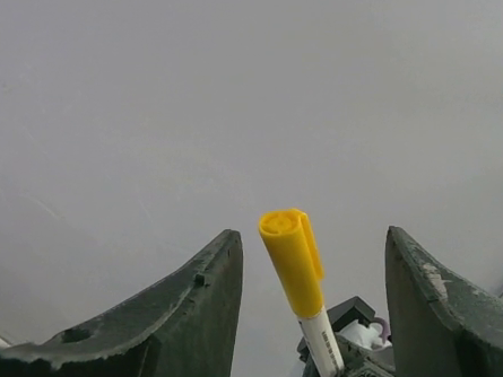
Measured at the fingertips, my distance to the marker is 2cm.
